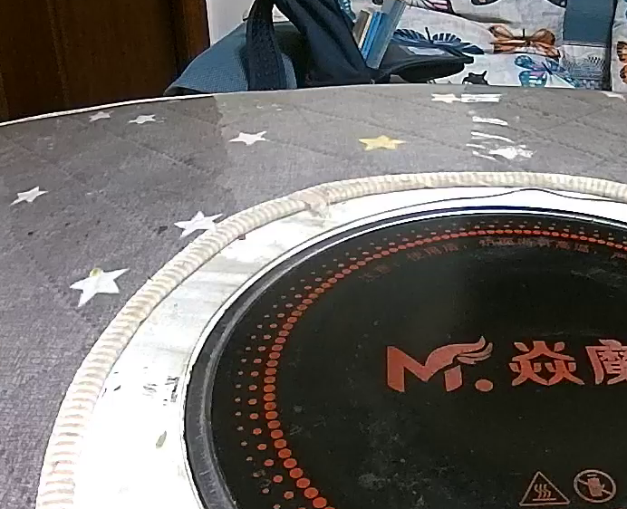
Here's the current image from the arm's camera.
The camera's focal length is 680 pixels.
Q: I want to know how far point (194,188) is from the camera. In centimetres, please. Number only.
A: 34.5
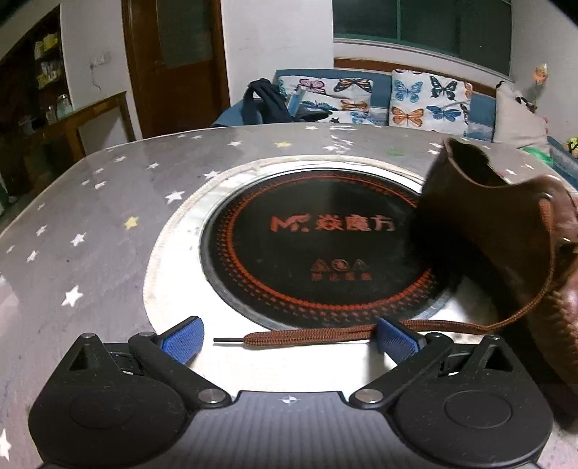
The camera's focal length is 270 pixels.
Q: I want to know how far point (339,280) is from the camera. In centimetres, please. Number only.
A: 18.8
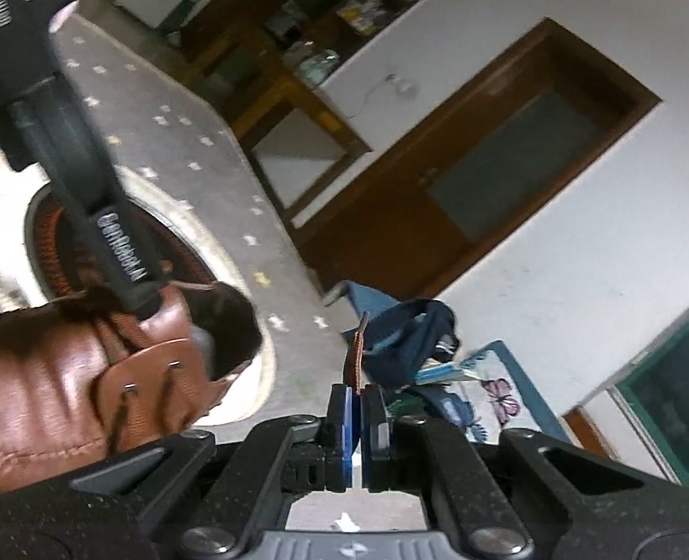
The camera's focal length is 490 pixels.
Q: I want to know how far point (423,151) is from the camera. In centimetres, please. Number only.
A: 261.1
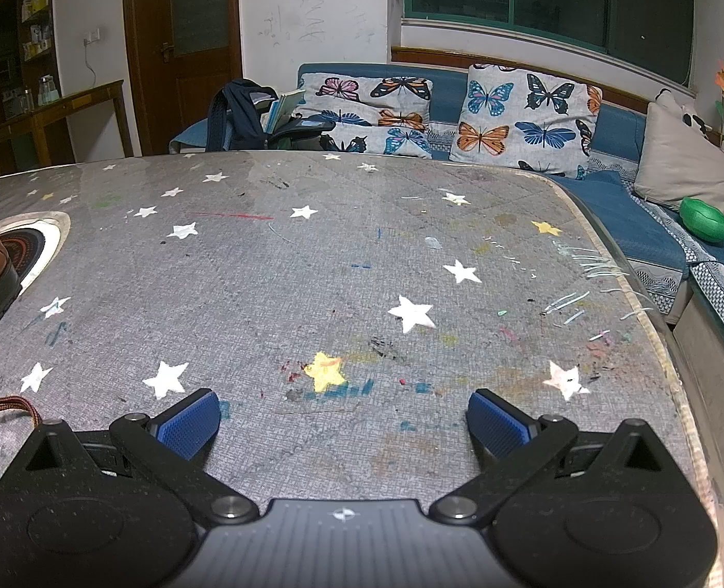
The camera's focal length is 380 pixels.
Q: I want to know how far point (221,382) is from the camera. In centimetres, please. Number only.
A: 16.0
